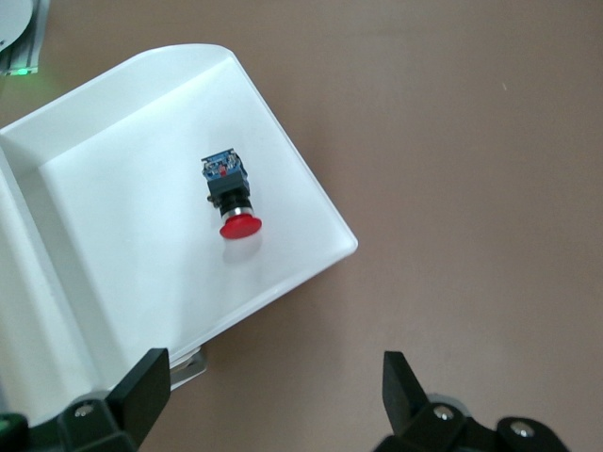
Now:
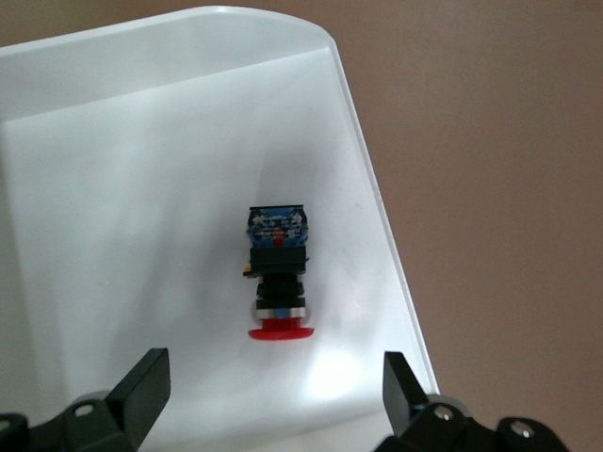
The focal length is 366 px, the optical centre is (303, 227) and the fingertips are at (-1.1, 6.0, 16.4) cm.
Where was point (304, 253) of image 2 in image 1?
[241, 174]
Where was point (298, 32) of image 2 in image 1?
[206, 53]
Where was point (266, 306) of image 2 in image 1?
[225, 211]
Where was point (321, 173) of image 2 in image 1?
[246, 132]
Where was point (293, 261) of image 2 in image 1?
[235, 180]
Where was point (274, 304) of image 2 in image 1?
[229, 208]
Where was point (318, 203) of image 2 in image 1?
[249, 150]
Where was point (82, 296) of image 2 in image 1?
[114, 252]
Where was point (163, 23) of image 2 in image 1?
[119, 70]
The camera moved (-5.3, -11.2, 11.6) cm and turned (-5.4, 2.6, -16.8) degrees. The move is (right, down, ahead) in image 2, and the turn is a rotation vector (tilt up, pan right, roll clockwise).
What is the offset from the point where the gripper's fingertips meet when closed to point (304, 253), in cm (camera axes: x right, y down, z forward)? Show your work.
Match in image 1: (241, 174)
Lens distortion: small
Corrected for the turn = (241, 174) rotated by (5.4, -2.6, 16.8) degrees = (246, 119)
Disparity in y = 119 - 253 = -134 px
Pixels from centre = 119 - 227 = -108 px
Depth = (focal length × move down - pixels from centre × move ahead) / disparity = (366 × (-11.2) - (-108) × 11.6) / (-134) = (-4099.2 - (-1252.8)) / (-134) = -2846.4 / (-134) = 21.2 cm
Right of the camera = (x - centre x) × depth / focal length = (304 - 303) × 21.2 / 366 = 0.1 cm
Down from the camera = (y - centre y) × depth / focal length = (253 - 227) × 21.2 / 366 = 1.5 cm
From the fingertips = (right, down, depth) - fingertips = (0.1, 1.5, 21.2) - (-1.1, 6.0, 16.4) = (1.2, -4.5, 4.8) cm
Between the fingers? no
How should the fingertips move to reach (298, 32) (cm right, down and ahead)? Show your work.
Match in image 1: (206, 53)
Lens distortion: small
Corrected for the turn = (206, 53) rotated by (5.4, -2.6, 16.8) degrees = (246, -18)
Disparity in x = 246 - 298 = -52 px
Pixels from centre = 246 - 303 = -57 px
Depth = (focal length × move right - pixels from centre × move ahead) / disparity = (366 × (-5.3) - (-57) × 11.6) / (-52) = (-1939.8 - (-661.2)) / (-52) = -1278.6 / (-52) = 24.6 cm
Right of the camera = (x - centre x) × depth / focal length = (298 - 303) × 24.6 / 366 = -0.3 cm
Down from the camera = (y - centre y) × depth / focal length = (32 - 227) × 24.6 / 366 = -13.1 cm
From the fingertips = (right, down, depth) - fingertips = (-0.3, -13.1, 24.6) - (-1.1, 6.0, 16.4) = (0.8, -19.1, 8.2) cm
Between the fingers? no
